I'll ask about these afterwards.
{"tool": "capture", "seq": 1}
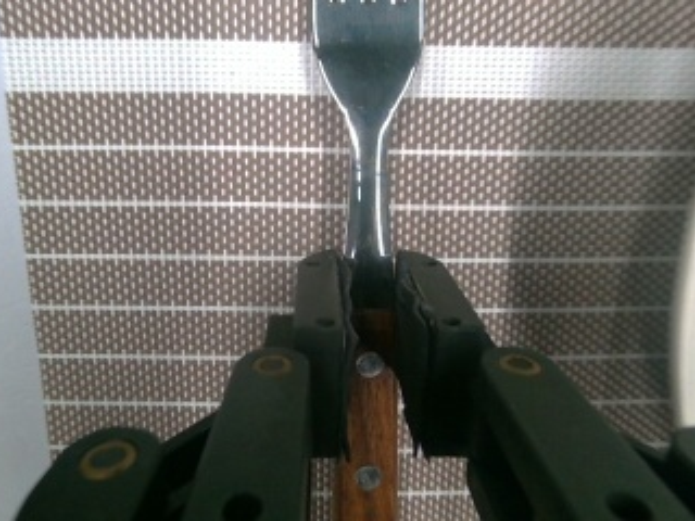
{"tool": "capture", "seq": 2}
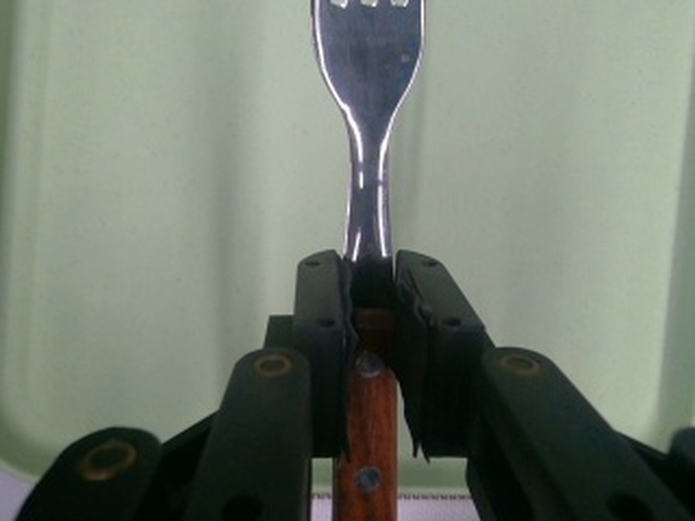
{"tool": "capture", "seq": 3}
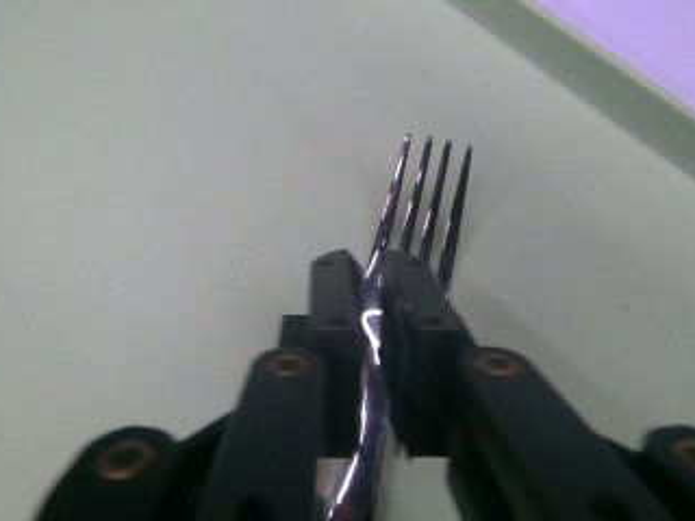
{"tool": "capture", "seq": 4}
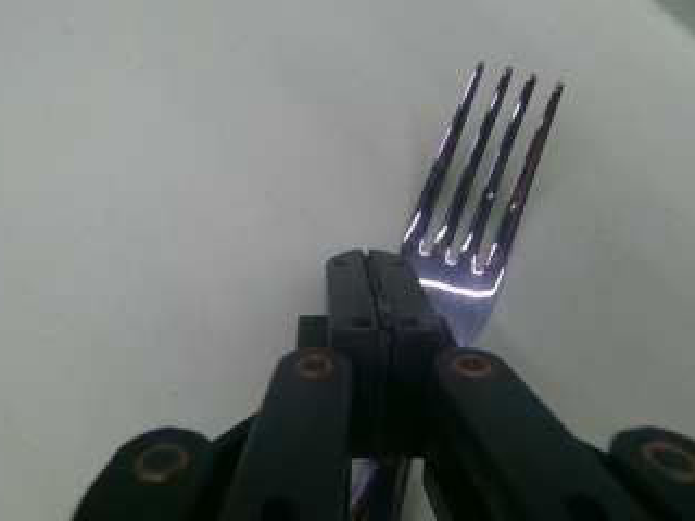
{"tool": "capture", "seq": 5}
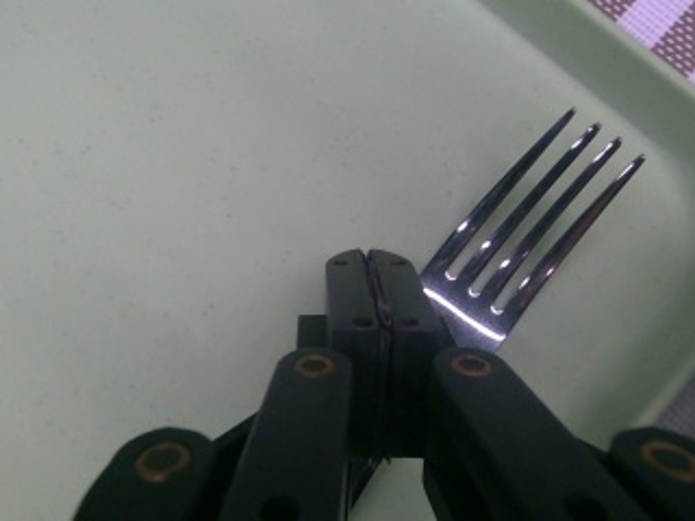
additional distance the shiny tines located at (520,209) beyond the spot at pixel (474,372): 0.05 metres.
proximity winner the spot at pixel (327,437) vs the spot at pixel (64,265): The spot at pixel (327,437).
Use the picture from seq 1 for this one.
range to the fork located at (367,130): 0.09 metres.
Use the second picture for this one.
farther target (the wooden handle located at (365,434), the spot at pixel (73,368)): The spot at pixel (73,368).
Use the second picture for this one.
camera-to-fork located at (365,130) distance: 0.09 metres.
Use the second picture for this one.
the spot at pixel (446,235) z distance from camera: 0.18 metres.
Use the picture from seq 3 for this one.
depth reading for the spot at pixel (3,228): 0.16 metres.
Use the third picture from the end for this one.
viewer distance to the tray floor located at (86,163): 0.16 metres.
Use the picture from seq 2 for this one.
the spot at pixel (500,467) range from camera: 0.07 metres.
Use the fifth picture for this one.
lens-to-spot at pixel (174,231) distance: 0.11 metres.
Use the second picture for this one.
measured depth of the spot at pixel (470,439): 0.08 metres.
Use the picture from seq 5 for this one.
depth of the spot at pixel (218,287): 0.11 metres.
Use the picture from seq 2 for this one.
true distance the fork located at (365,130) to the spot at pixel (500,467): 0.06 metres.
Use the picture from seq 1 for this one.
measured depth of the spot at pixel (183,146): 0.11 metres.
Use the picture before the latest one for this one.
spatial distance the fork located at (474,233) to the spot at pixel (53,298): 0.11 metres.
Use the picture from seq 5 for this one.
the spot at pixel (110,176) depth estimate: 0.12 metres.
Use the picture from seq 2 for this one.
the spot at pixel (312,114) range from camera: 0.17 metres.
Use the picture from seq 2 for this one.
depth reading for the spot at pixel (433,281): 0.09 metres.
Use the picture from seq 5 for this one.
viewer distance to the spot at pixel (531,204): 0.11 metres.
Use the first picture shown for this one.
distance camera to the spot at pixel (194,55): 0.10 metres.
